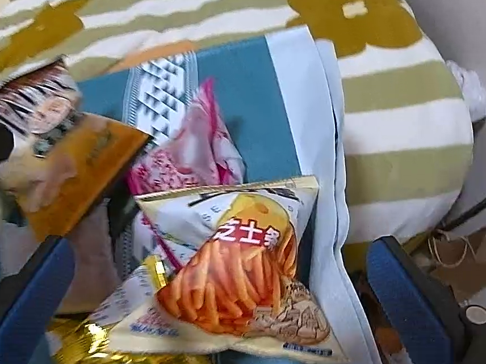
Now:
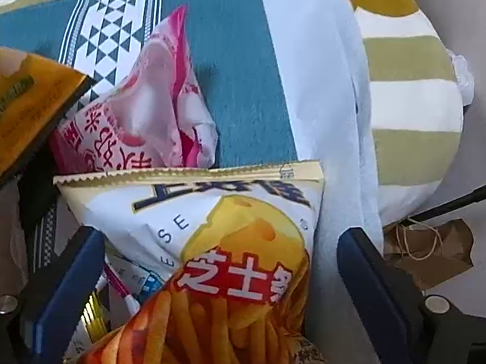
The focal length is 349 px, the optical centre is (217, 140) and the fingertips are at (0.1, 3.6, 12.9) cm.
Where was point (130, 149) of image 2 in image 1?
[184, 176]
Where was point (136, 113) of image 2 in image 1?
[186, 154]
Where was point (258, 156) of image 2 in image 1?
[272, 176]
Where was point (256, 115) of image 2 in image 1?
[271, 148]
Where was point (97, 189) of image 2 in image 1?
[165, 200]
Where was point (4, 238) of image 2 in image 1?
[98, 242]
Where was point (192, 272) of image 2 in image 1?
[221, 231]
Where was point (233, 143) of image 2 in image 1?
[256, 170]
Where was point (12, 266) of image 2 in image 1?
[104, 259]
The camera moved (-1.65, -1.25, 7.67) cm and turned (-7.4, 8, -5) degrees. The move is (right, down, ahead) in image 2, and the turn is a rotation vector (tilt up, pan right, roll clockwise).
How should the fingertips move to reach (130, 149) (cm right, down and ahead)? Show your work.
Same point in image 1: (184, 176)
Lens distortion: small
Without the rotation = (184, 176) rotated by (7.4, -8, 5) degrees = (133, 126)
Disparity in y = 126 − 149 = -23 px
Pixels from centre = 126 − 140 = -14 px
Depth = (focal length × move down − pixels from centre × move ahead) / disparity = (349 × (-1.25) − (-14) × 7.67) / (-23) = (-436.25 − (-107.38)) / (-23) = -328.87 / (-23) = 14.3 cm
Right of the camera = (x − centre x) × depth / focal length = (130 − 217) × 14.3 / 349 = -3.6 cm
Down from the camera = (y − centre y) × depth / focal length = (149 − 140) × 14.3 / 349 = 0.4 cm
Offset = (right, down, depth) − fingertips = (-3.6, 0.4, 14.3) − (0.1, 3.6, 12.9) = (-3.7, -3.2, 1.4) cm
Would the fingertips close on that exact spot? no
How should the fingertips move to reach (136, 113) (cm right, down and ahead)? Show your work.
Same point in image 1: (186, 154)
Lens distortion: small
Without the rotation = (186, 154) rotated by (7.4, -8, 5) degrees = (137, 104)
Disparity in y = 104 − 113 = -9 px, too small to triangulate
Depth ≈ 14.6 cm
Right of the camera = (x − centre x) × depth / focal length = (136 − 217) × 14.6 / 349 = -3.4 cm
Down from the camera = (y − centre y) × depth / focal length = (113 − 140) × 14.6 / 349 = -1.1 cm
Offset = (right, down, depth) − fingertips = (-3.4, -1.1, 14.6) − (0.1, 3.6, 12.9) = (-3.5, -4.7, 1.7) cm
Would the fingertips close on that exact spot? no
